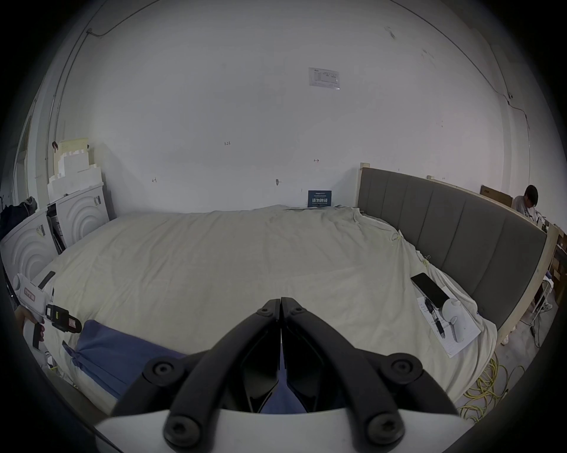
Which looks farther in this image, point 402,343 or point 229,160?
point 229,160

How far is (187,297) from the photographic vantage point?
38.8cm

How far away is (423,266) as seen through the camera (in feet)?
1.50

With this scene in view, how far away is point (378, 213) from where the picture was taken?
2.814 feet

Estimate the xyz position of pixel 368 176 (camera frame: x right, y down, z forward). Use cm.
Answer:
(54.7, -32.8, 97.0)

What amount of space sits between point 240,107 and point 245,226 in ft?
2.66

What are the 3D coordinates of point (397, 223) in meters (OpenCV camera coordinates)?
(0.541, -0.018, 0.687)

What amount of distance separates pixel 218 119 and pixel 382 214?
119.6cm

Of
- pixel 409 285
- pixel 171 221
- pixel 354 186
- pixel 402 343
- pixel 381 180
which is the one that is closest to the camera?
pixel 402 343

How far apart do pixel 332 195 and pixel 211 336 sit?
115.3cm

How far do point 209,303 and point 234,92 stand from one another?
48.37 inches

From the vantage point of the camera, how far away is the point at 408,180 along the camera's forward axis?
605 mm

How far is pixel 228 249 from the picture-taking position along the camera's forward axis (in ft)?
2.06

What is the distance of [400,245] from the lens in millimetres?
588

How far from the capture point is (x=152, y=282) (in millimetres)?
412

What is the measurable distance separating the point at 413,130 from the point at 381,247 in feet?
4.09

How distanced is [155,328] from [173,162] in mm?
1154

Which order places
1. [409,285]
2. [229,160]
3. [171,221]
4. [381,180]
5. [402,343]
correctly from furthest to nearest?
[229,160] > [171,221] > [381,180] > [409,285] > [402,343]

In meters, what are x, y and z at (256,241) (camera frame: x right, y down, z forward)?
(-0.114, 0.061, 0.682)

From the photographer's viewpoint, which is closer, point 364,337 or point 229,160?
point 364,337

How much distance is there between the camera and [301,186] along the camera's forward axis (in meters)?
1.17

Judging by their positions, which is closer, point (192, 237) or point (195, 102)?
point (192, 237)

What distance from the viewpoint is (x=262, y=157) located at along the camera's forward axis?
107.2cm
